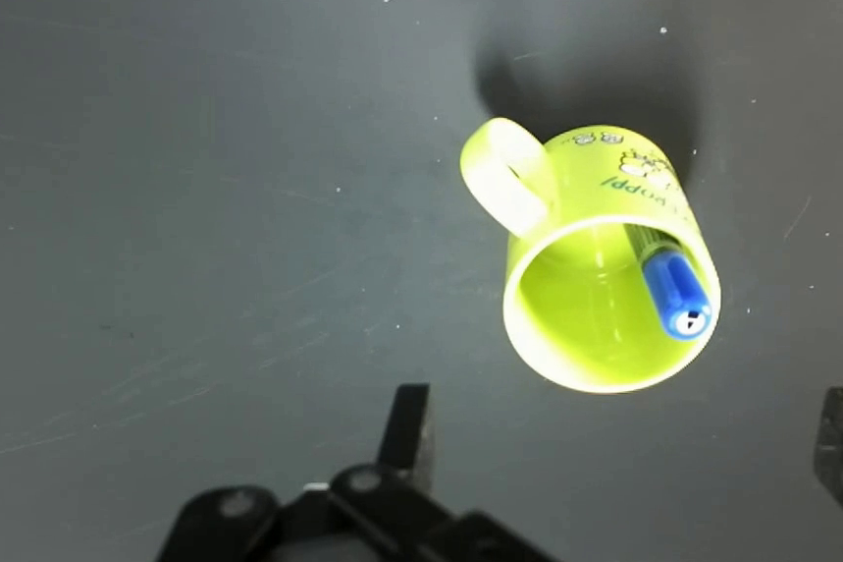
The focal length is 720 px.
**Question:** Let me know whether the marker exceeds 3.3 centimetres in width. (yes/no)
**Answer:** No

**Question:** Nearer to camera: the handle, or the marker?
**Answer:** The marker

